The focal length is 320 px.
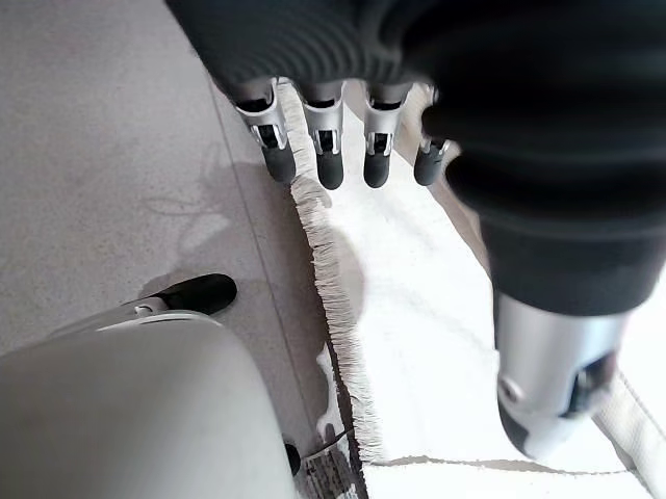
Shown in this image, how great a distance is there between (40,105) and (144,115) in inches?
6.93

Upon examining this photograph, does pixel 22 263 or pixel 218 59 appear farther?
pixel 22 263

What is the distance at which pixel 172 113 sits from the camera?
2.030 feet

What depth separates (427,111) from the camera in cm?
6.4

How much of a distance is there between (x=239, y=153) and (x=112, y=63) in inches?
11.47

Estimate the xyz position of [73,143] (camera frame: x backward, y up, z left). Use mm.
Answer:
(-579, 221, 474)

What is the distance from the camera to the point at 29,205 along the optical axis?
550 millimetres

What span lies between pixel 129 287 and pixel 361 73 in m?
0.611

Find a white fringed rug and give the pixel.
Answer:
(406, 312)

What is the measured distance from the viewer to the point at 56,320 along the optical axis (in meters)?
0.526

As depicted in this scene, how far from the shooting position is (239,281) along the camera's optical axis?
59.0 cm

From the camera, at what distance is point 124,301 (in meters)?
0.549

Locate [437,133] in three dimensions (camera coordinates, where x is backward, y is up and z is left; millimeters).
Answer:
(-63, 26, -19)

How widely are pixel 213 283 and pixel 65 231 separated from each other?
0.268 metres

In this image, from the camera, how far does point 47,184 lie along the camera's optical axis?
56.1 centimetres

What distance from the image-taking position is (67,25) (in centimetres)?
61.5

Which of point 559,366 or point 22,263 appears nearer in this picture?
point 559,366

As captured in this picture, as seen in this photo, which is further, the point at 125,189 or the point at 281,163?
the point at 125,189
